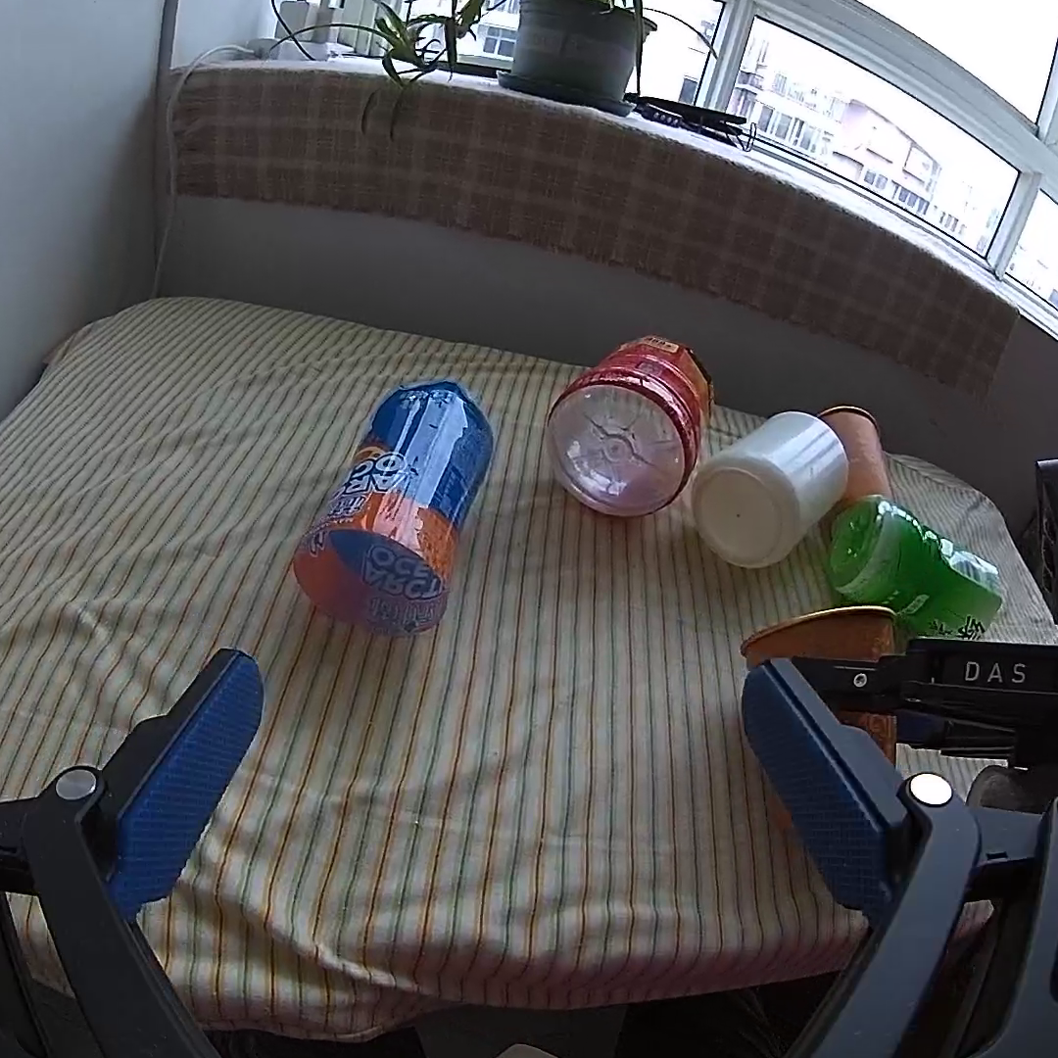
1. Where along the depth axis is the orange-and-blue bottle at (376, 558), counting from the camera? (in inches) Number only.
8.8
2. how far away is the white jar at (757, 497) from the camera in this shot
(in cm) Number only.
29.9
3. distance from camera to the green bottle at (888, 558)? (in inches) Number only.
11.4
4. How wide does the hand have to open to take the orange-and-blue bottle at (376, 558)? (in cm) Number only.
5.3
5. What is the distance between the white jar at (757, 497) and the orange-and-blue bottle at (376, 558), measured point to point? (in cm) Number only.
20.0
